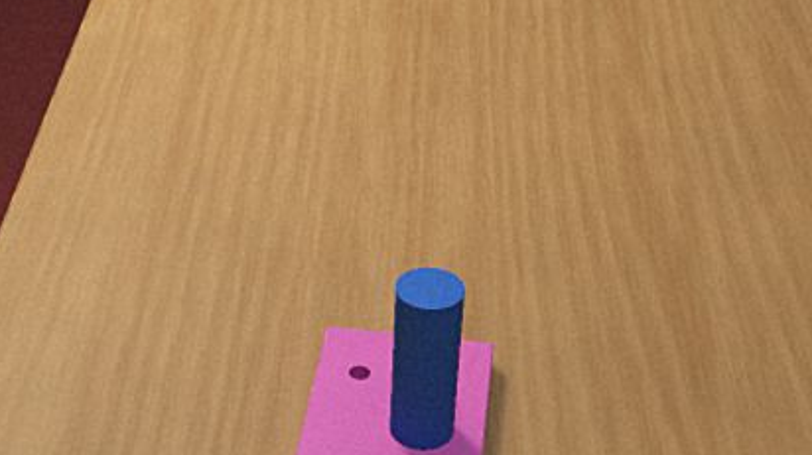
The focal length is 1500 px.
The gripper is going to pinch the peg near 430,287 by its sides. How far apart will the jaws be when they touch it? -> 1.9 centimeters
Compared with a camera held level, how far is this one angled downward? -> 35 degrees
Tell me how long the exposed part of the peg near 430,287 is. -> 5.1 centimeters
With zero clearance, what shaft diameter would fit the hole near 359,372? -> 0.7 centimeters
